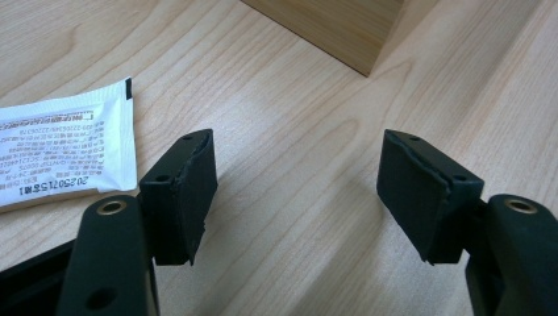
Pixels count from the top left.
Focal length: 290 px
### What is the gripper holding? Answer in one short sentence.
The gripper isn't holding anything.

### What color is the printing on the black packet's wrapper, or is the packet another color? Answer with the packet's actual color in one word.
White

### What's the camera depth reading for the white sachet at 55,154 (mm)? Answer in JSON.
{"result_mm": 101}

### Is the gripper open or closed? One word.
Open

